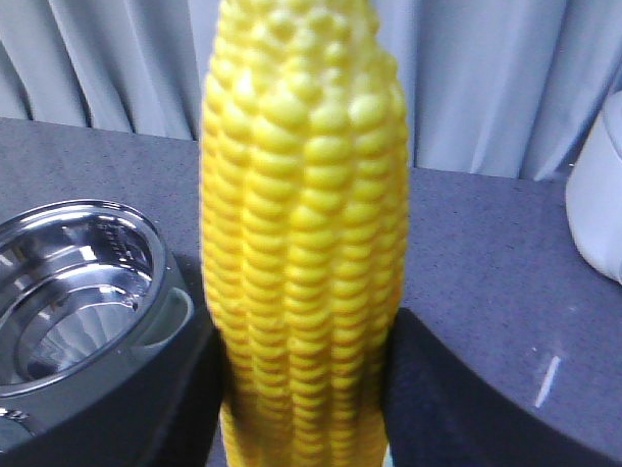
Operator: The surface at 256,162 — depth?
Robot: Around 8.1 cm
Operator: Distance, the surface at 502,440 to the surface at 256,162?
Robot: Around 5.3 cm
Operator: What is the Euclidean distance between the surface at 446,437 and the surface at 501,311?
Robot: Around 55.8 cm
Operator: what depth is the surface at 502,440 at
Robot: Around 6.9 cm
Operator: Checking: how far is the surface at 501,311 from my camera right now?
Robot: Around 59.1 cm
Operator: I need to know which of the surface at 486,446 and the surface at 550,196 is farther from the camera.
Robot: The surface at 550,196
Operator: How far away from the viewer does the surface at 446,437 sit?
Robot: Around 7.4 cm
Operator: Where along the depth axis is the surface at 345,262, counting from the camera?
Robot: Around 8.8 cm
